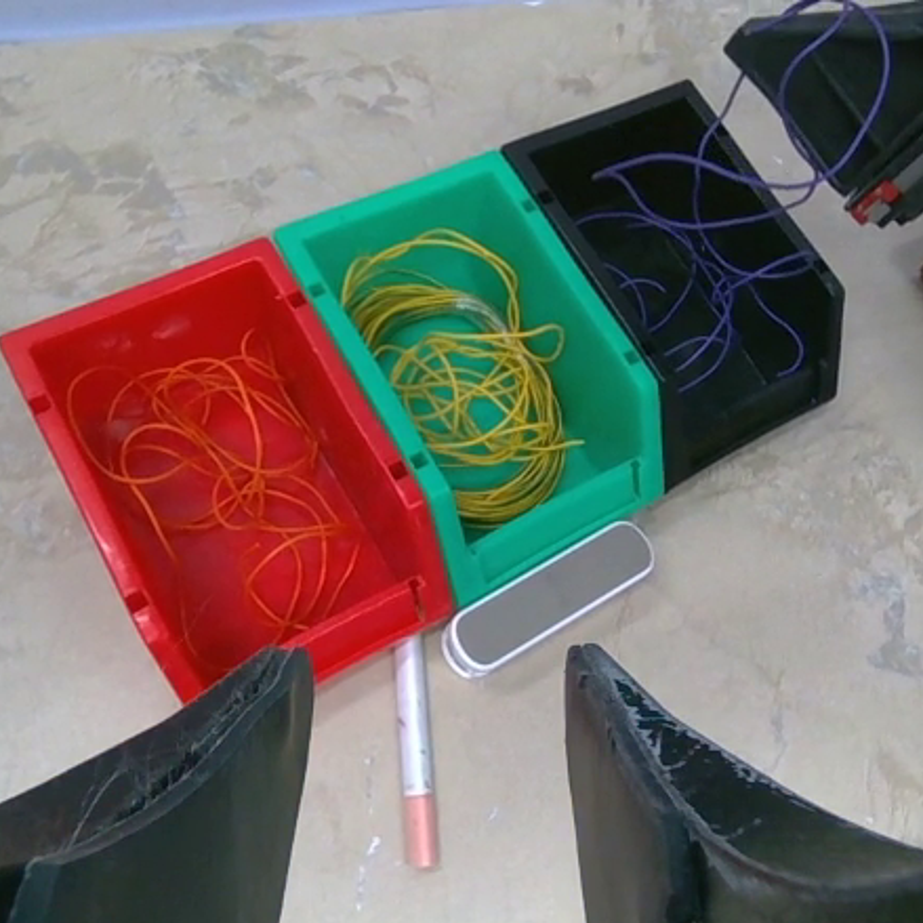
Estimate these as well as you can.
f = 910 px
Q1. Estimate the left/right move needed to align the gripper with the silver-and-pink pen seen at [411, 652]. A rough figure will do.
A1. 1 in to the left

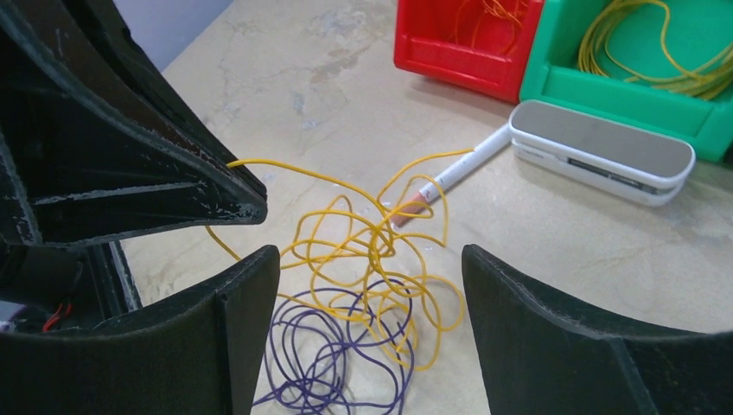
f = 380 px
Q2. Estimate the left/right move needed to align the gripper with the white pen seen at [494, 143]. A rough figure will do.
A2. 4 in to the right

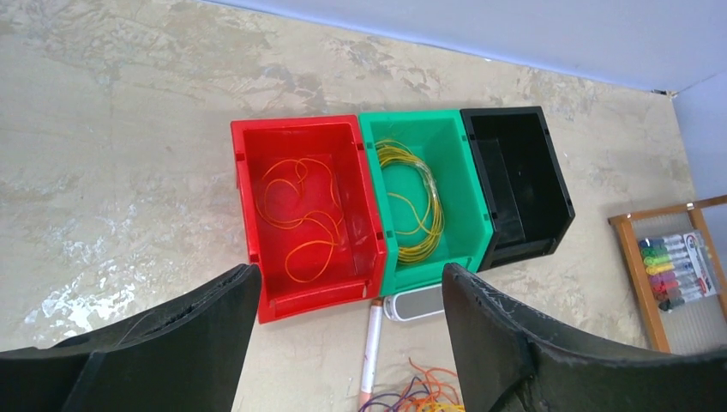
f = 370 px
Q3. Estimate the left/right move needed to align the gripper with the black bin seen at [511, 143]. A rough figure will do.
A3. 8 in to the right

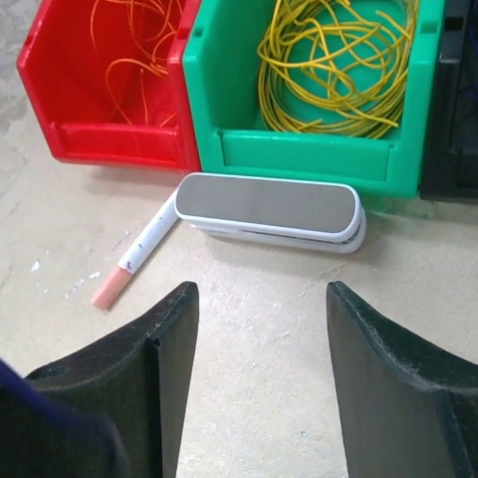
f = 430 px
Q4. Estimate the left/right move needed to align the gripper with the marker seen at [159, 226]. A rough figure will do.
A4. 3 in to the left

